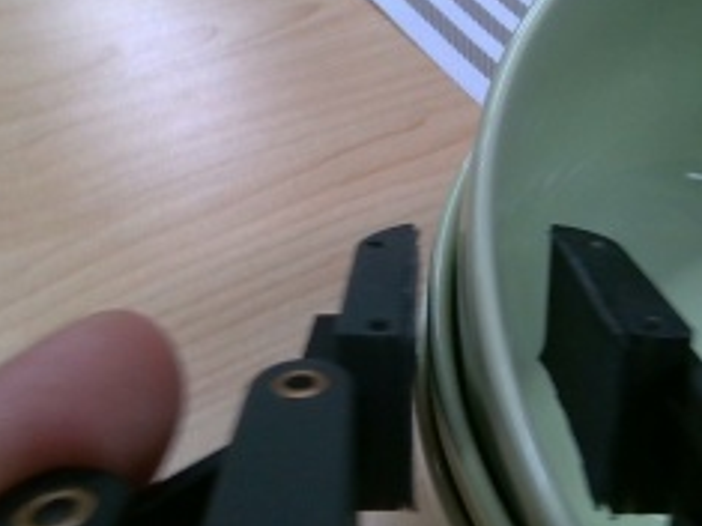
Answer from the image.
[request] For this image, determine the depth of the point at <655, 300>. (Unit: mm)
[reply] 75 millimetres
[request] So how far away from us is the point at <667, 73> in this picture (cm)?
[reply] 10 centimetres
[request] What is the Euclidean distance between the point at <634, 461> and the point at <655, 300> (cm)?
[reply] 2 centimetres
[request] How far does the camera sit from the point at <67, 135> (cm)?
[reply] 24 centimetres
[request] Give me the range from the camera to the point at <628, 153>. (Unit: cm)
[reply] 12 centimetres
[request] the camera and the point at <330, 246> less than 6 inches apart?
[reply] no
